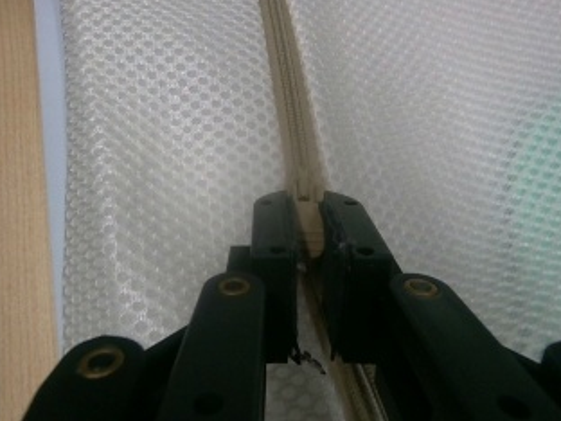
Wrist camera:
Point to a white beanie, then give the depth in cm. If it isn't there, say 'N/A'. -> N/A
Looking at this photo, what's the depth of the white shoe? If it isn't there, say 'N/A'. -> N/A
In the actual world, the zipper at pixel (290, 101) is how far from the point at (162, 188)? If it isn't there, say 'N/A'. -> 5 cm
